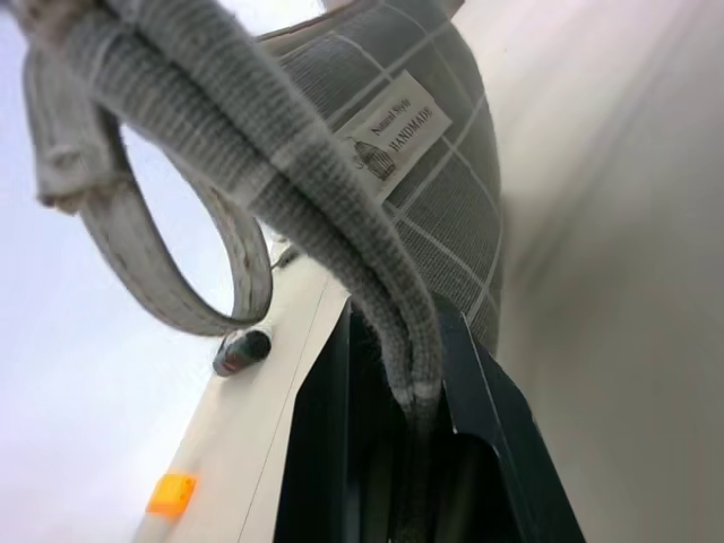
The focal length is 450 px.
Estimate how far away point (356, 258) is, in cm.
5.7
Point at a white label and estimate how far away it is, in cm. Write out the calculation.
Location: (391, 132)
Endpoints: (367, 107), (418, 161)
Apparent span = √((418 - 367)² + (161 - 107)²) = 74 px
Real span ≈ 2.1 cm
Depth = focal length · real span / apparent span = 450 · 2.1 / 74 = 12.8 cm
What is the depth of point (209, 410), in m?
0.597
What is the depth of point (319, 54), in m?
0.123
